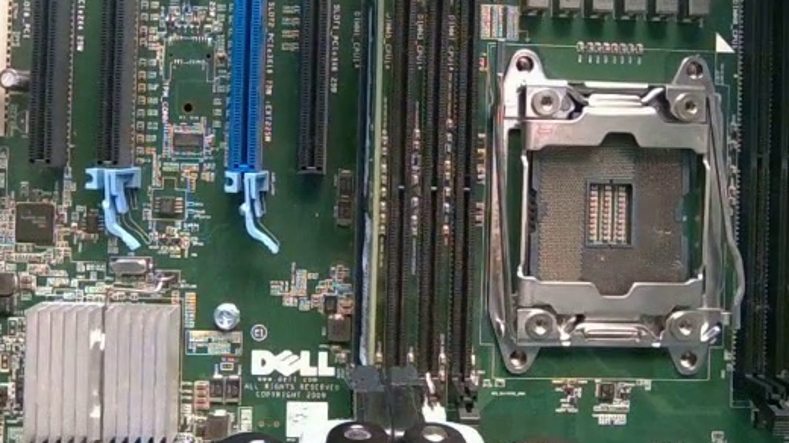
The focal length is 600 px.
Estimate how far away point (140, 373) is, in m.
0.181
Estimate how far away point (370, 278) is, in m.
0.185
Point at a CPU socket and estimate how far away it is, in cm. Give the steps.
Location: (615, 254)
Endpoints: (615, 346), (617, 83)
Size in pixels = sqrt((617 - 615)^2 + (346 - 83)^2) = 263 px
Physical size: about 8.4 cm
Distance = focal length * physical size / size in pixels = 600 * 8.4 / 263 = 19.2 cm
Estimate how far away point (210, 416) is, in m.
0.189
